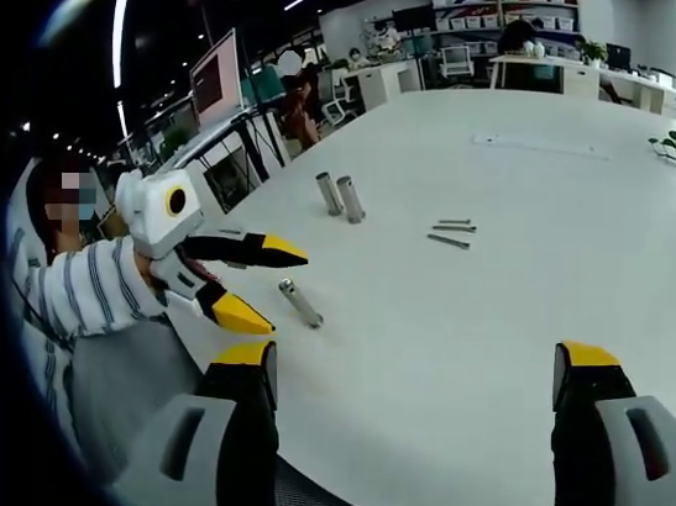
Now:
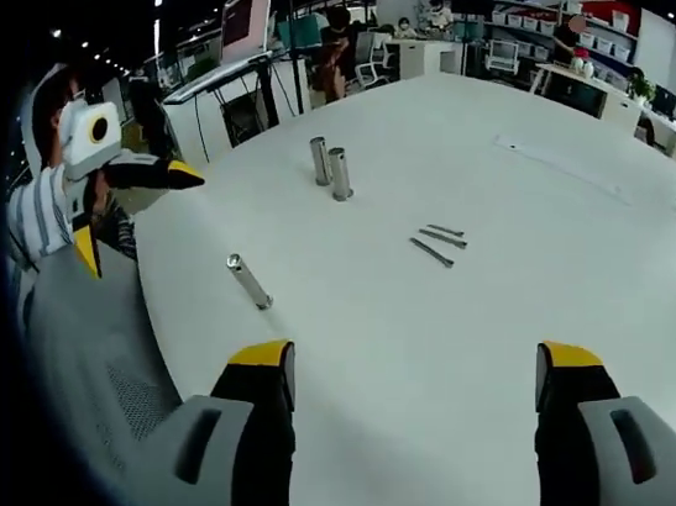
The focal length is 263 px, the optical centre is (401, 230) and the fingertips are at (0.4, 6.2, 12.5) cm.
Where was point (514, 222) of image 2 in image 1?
[510, 201]
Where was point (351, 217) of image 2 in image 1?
[371, 233]
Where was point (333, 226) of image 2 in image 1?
[357, 244]
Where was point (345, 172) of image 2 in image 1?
[355, 197]
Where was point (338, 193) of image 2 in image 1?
[352, 216]
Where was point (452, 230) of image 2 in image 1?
[460, 220]
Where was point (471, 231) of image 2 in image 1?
[476, 218]
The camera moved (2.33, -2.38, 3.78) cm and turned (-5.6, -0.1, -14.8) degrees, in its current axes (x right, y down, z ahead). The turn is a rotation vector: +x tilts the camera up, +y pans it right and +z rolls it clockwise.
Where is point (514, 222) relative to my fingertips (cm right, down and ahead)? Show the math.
Match in image 1: (510, 201)
Lens distortion: small
Corrected for the turn = (510, 201) rotated by (5.6, 0.1, 14.8) degrees = (519, 204)
Shift in y = 204 - 222 = -18 px
Pixels from centre = 204 - 230 = -26 px
Depth = (focal length * move down - pixels from centre * move ahead) / shift = (263 * (-2.38) - (-26) * 3.78) / (-18) = (-625.94 - (-98.28)) / (-18) = -527.66 / (-18) = 29.3 cm
Right of the camera ≈ 13.4 cm
Down from the camera ≈ -0.9 cm
Offset = (right, down, depth) - fingertips = (13.4, -0.9, 29.3) - (0.4, 6.2, 12.5) = (13.0, -7.1, 16.8) cm
Between the fingers? no
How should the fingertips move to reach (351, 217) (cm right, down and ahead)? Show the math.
Match in image 1: (371, 233)
Lens distortion: small
Corrected for the turn = (371, 233) rotated by (5.6, 0.1, 14.8) degrees = (375, 200)
Shift in x = 375 - 351 = 24 px
Pixels from centre = 375 - 401 = -26 px
Depth = (focal length * move right - pixels from centre * move ahead) / shift = (263 * 2.33 - (-26) * 3.78) / 24 = (612.79 - (-98.28)) / 24 = 711.07 / 24 = 29.6 cm
Right of the camera = (x - centre x) * depth / focal length = (351 - 401) * 29.6 / 263 = -5.6 cm
Down from the camera = (y - centre y) * depth / focal length = (217 - 230) * 29.6 / 263 = -1.5 cm
Offset = (right, down, depth) - fingertips = (-5.6, -1.5, 29.6) - (0.4, 6.2, 12.5) = (-6.0, -7.7, 17.1) cm
Between the fingers? no
